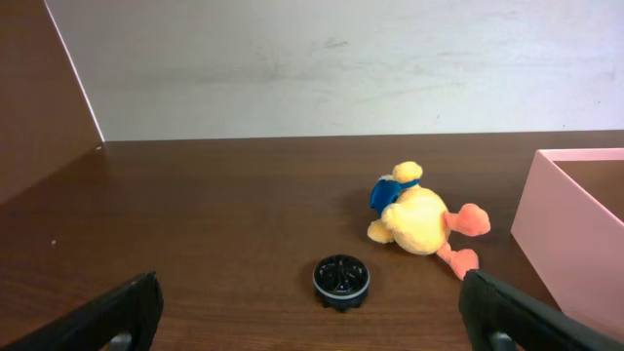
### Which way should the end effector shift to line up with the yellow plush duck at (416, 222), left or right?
right

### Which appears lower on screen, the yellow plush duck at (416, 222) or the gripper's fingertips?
the gripper's fingertips

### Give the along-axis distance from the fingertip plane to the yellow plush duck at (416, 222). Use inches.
7in

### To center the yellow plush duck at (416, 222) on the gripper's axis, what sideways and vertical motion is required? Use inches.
right 4in and down 4in

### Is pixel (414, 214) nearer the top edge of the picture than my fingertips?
yes

